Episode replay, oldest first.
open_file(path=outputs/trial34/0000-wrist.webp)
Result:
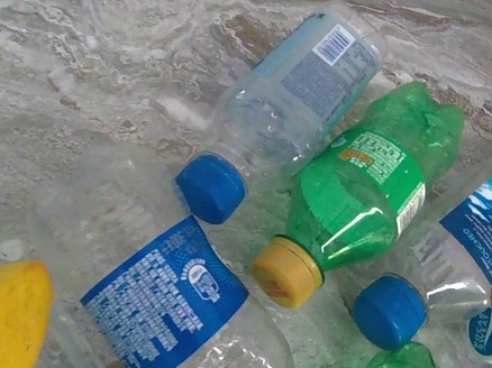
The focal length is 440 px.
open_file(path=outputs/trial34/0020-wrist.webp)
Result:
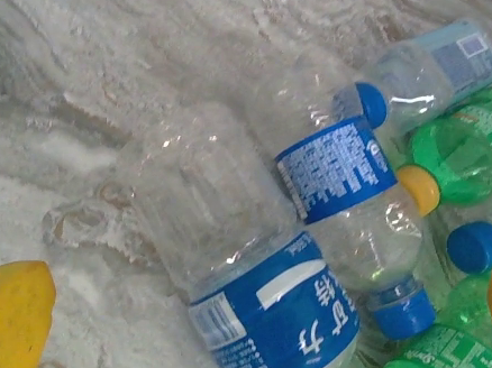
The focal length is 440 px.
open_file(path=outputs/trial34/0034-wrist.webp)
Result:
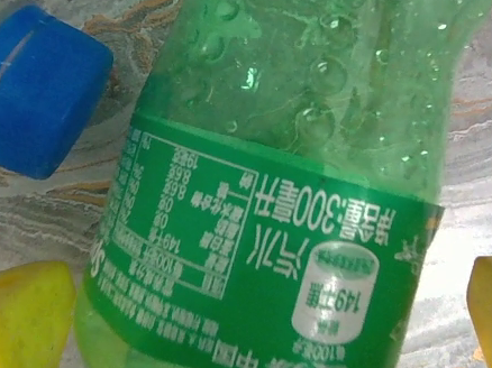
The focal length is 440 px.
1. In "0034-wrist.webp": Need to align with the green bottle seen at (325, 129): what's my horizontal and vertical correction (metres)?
You point straight at the green bottle seen at (325, 129) after moving 0.008 metres right and 0.044 metres up.
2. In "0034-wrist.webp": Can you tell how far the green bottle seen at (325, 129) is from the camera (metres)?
The green bottle seen at (325, 129) appears at a camera distance of 0.062 metres.
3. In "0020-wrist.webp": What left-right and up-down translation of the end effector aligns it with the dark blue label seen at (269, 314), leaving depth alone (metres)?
Aligning the claw with the dark blue label seen at (269, 314) in the gripper's own frame takes 0.000 metres right and 0.068 metres down.
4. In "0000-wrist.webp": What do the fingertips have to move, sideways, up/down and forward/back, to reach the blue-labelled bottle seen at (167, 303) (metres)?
Your fingertips get to the blue-labelled bottle seen at (167, 303) if you move the hand 0.036 metres left, 0.058 metres down and 0.046 metres forward.
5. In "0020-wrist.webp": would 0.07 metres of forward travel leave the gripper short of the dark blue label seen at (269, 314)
No.
